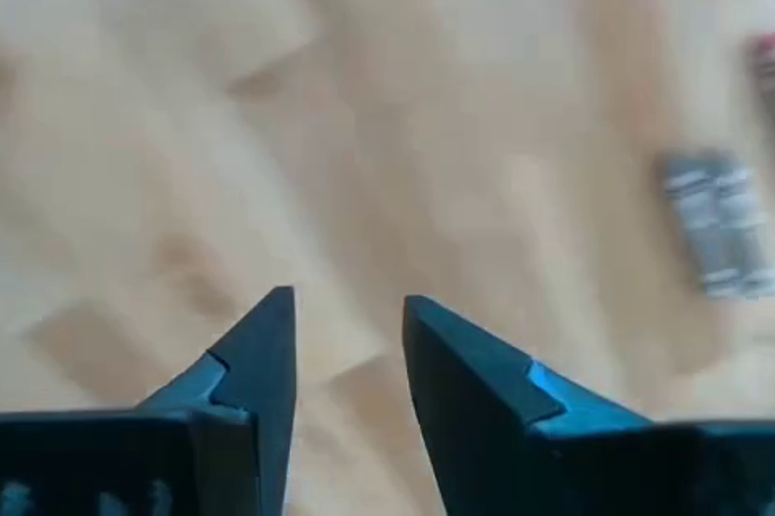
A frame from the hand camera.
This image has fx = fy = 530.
the grey crayon real width = 4 centimeters.
